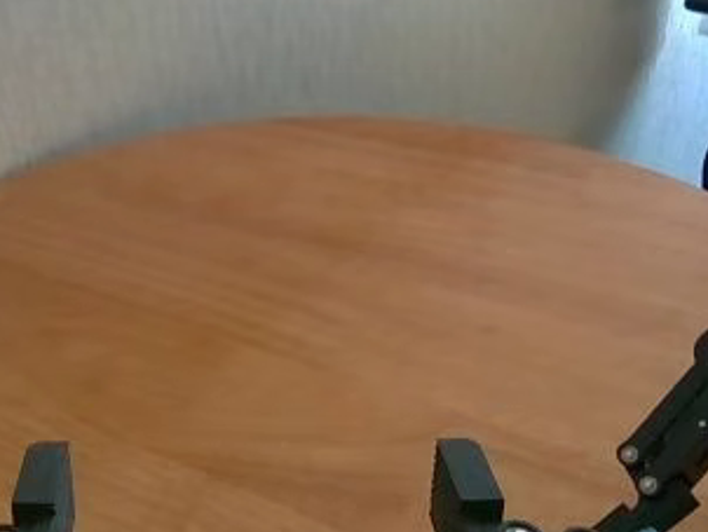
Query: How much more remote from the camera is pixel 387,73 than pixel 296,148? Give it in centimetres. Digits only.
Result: 29.3
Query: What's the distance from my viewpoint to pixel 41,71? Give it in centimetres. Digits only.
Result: 56.1
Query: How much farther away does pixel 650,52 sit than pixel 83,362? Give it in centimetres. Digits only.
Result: 94.1
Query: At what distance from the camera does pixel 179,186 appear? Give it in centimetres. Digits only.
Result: 55.0
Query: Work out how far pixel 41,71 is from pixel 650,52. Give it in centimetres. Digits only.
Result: 102.9
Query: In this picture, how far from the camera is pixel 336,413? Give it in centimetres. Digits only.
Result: 40.4
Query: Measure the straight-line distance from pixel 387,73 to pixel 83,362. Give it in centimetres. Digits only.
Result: 52.2
